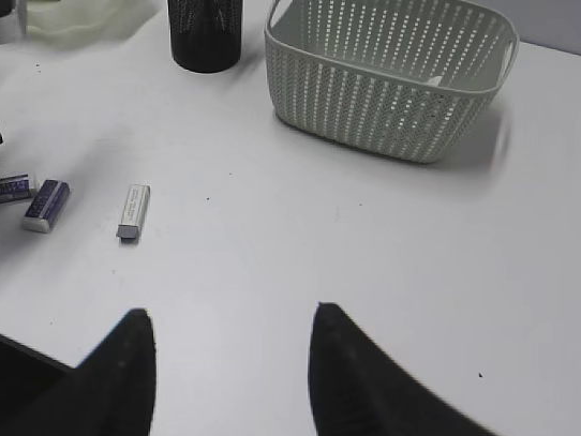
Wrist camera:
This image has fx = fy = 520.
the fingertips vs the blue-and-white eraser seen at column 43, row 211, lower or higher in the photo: lower
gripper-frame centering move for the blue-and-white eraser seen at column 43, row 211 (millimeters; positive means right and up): (-146, -80)
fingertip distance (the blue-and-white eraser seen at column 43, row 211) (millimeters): 335
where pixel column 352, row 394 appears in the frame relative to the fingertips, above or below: below
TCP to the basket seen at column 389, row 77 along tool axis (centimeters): 31.9
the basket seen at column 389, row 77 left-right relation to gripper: right
